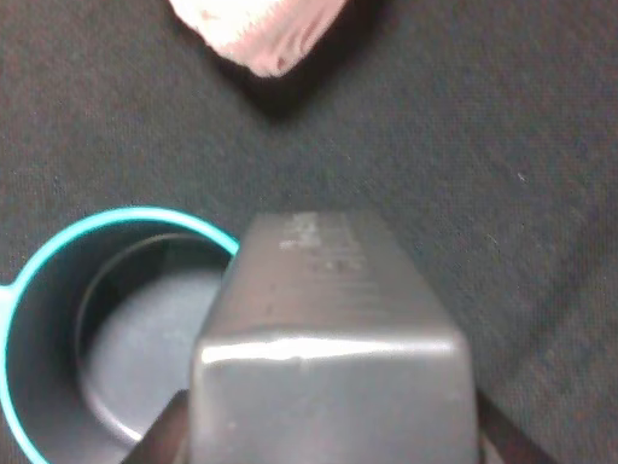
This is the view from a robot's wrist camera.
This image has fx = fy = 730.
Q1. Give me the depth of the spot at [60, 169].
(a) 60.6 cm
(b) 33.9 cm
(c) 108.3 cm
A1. (b)

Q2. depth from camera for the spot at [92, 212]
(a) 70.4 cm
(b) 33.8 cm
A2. (b)

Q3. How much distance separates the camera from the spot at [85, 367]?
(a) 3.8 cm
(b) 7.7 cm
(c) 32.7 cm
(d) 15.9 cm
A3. (c)

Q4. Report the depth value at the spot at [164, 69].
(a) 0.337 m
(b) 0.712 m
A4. (a)

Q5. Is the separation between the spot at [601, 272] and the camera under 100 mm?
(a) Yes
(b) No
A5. (b)

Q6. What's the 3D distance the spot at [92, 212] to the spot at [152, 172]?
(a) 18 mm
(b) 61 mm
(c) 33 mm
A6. (c)

